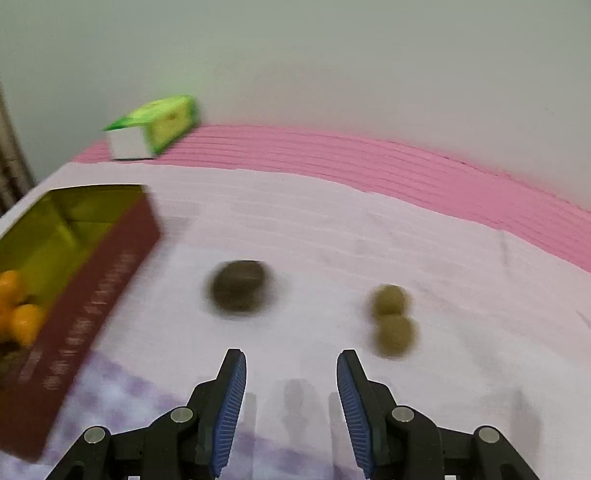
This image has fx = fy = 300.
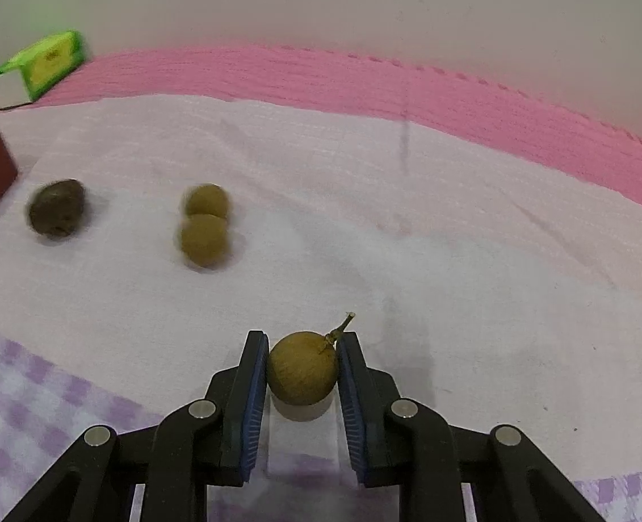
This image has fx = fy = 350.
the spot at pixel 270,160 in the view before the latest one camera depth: 14.1 inches
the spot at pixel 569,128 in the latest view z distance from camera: 11.8 inches
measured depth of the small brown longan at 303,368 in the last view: 4.1 inches
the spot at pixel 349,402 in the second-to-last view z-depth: 3.5 inches
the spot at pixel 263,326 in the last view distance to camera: 5.7 inches
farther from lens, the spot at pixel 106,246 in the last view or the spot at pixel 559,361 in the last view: The spot at pixel 106,246 in the last view
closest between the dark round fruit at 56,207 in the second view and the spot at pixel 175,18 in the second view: The dark round fruit at 56,207 in the second view
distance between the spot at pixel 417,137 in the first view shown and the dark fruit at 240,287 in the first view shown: 13.3 inches
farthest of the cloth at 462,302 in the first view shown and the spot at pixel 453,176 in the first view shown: The spot at pixel 453,176 in the first view shown
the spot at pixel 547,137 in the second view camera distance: 11.0 inches
